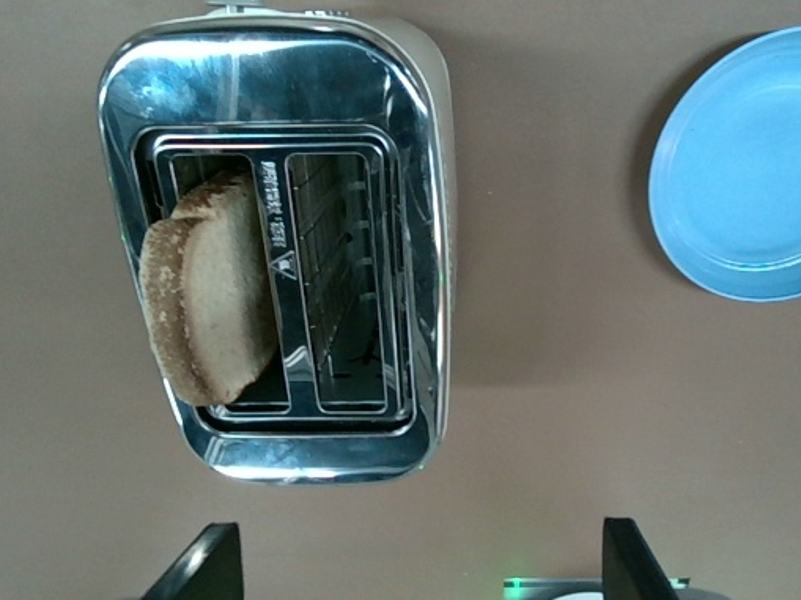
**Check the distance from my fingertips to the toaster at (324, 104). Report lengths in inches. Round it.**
Estimated at 7in.

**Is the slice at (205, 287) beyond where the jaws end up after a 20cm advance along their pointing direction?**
Nope

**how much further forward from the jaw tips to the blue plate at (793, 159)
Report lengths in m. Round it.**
About 0.29m along the axis.

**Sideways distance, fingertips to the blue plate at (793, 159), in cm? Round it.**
Around 25cm right.

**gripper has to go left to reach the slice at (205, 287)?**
Yep

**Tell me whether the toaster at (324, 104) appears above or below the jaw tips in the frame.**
In the frame, the toaster at (324, 104) is above the jaw tips.

